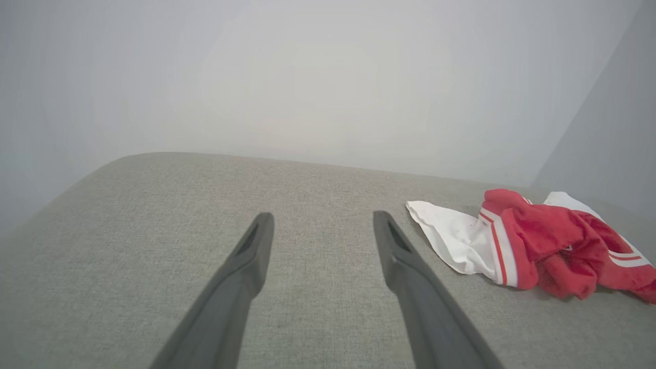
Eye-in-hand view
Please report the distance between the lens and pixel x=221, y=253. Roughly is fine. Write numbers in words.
Twenty-five centimetres.
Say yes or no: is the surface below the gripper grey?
Yes, it's grey.
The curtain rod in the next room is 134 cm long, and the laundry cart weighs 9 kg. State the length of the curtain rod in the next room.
The curtain rod in the next room is 134 cm long.
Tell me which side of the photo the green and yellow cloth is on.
The cloth is red and white, on the right.
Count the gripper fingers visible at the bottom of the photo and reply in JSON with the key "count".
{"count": 2}
